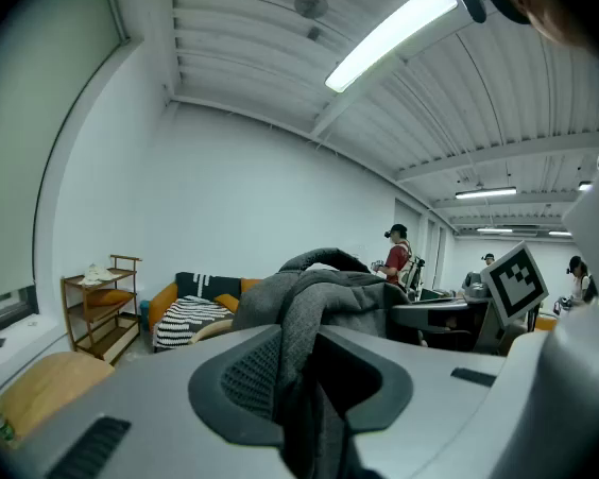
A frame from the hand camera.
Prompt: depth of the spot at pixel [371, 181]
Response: 330.2 centimetres

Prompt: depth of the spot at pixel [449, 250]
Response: 483.1 centimetres

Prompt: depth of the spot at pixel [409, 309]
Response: 15.2 centimetres

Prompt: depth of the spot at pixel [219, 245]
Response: 202.6 centimetres

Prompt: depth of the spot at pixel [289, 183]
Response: 247.4 centimetres

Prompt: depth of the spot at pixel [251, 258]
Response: 221.1 centimetres

